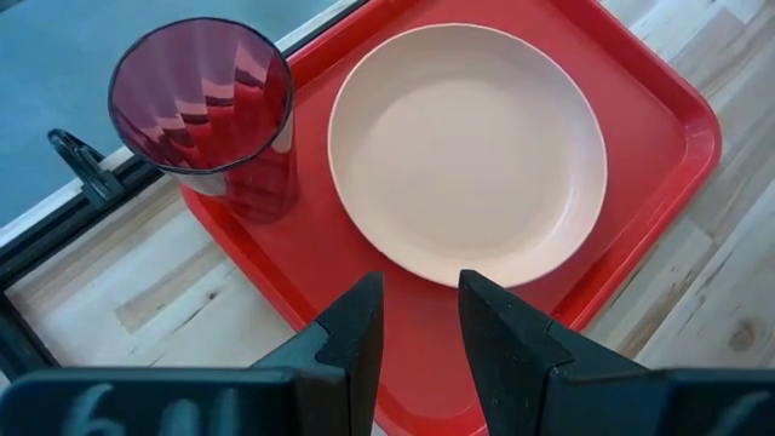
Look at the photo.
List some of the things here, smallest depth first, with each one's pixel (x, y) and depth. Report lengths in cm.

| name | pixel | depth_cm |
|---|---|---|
| beige plate | [453, 148] | 37.4 |
| red plastic tray | [662, 139] | 41.1 |

